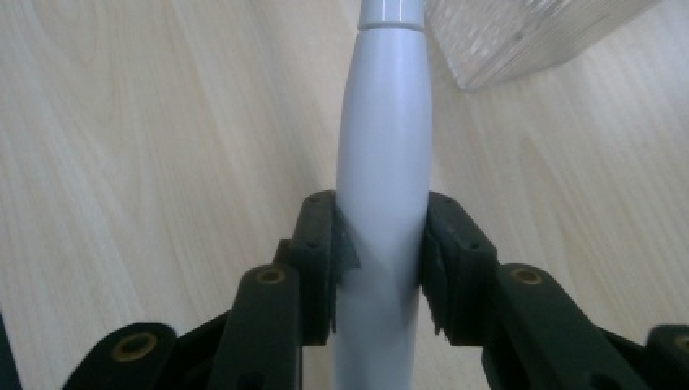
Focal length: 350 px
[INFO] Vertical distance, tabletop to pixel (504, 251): 0.0 centimeters
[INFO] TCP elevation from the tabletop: 5.9 centimeters
